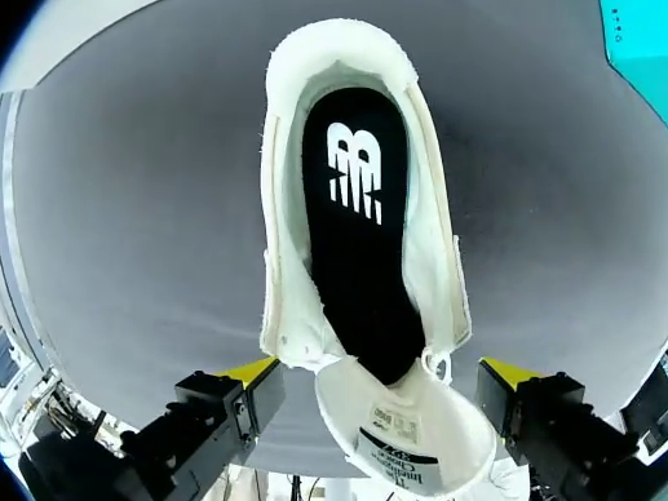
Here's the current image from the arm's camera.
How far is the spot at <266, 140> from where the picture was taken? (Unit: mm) 103
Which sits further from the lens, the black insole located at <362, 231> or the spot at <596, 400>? spot at <596, 400>
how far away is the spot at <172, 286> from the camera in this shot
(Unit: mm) 228
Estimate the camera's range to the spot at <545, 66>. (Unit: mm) 134
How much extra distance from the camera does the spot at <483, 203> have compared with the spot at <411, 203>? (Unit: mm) 40
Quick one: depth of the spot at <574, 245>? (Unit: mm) 190
